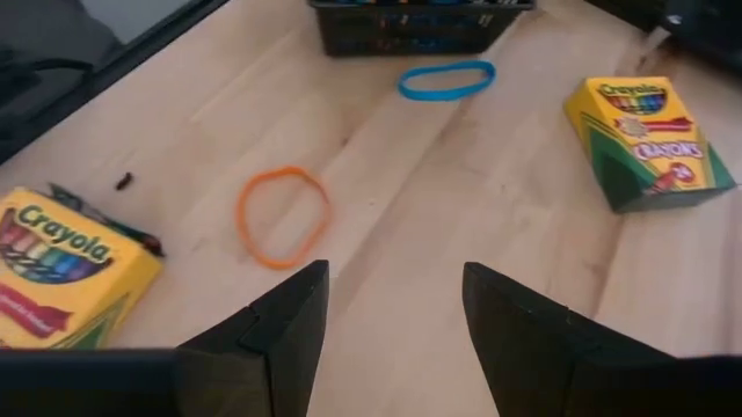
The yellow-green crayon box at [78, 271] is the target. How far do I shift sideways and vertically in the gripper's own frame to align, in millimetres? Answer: left 143 millimetres / down 30 millimetres
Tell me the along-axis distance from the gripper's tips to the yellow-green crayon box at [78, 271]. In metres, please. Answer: approximately 0.053 metres
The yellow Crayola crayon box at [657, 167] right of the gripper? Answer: yes
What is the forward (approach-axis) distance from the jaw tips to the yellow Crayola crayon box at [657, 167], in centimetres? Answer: approximately 13.9 centimetres
